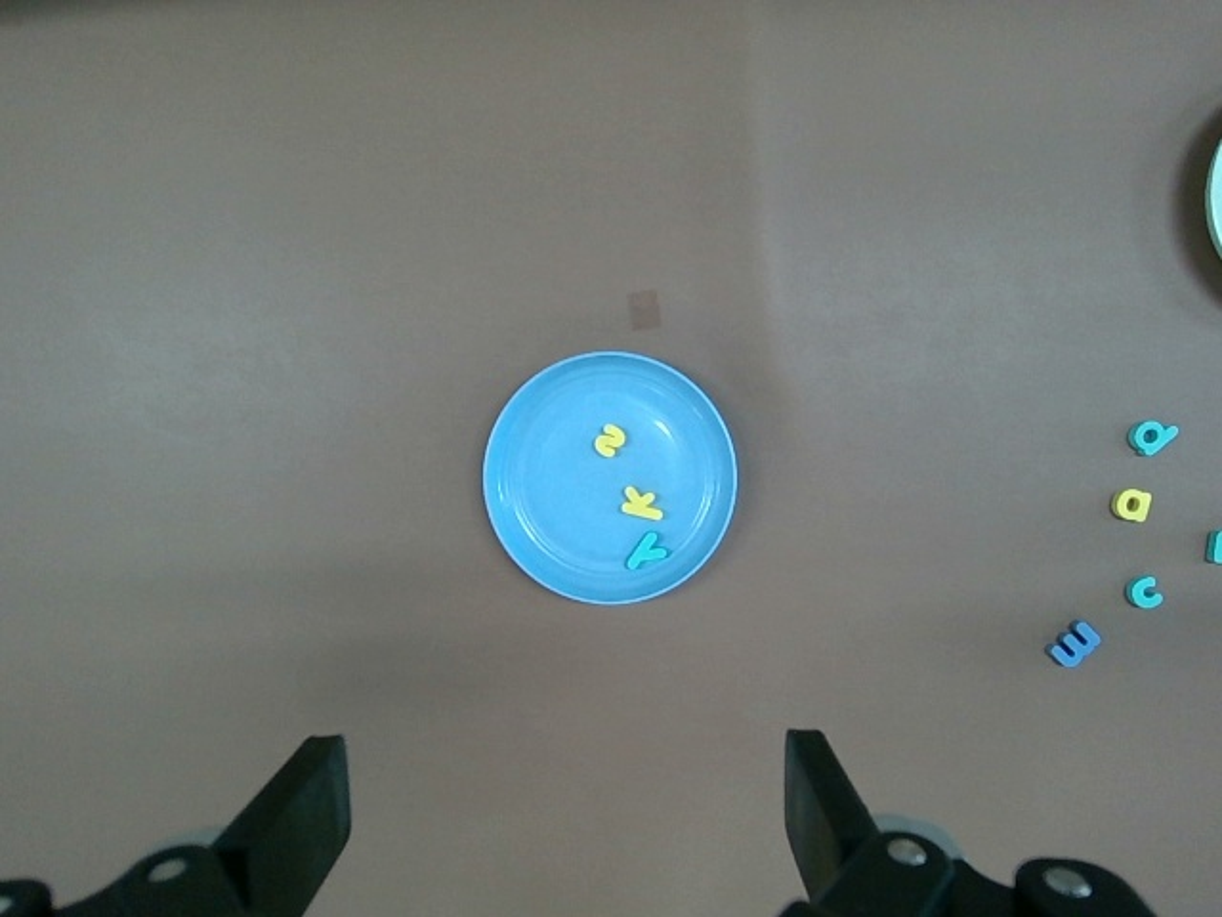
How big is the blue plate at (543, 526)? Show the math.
Real span ≈ 20.0 cm
Edge pixels: (482, 478), (737, 478)
Apparent span = 737 − 482 = 255 px
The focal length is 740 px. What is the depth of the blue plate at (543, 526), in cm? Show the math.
Distance from the camera = focal length × real span / apparent span = 740 × 20.0 / 255 = 58.0 cm
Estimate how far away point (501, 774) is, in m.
0.619
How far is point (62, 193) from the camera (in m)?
0.601
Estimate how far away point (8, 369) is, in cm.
61.1
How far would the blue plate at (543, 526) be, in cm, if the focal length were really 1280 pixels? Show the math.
Distance from the camera = focal length × real span / apparent span = 1280 × 20.0 / 255 = 100.4 cm
